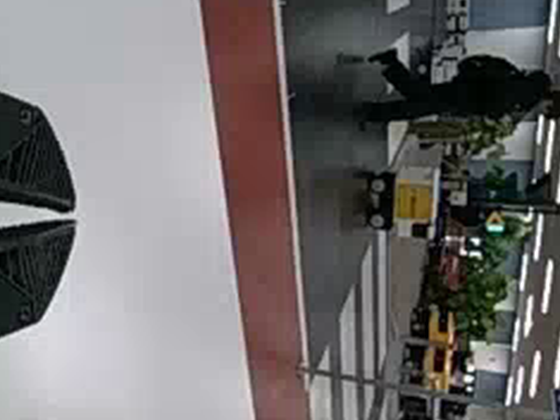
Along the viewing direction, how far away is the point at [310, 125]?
350.7 cm
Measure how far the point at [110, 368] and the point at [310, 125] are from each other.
325.9 cm
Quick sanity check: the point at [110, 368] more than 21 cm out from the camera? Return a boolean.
true
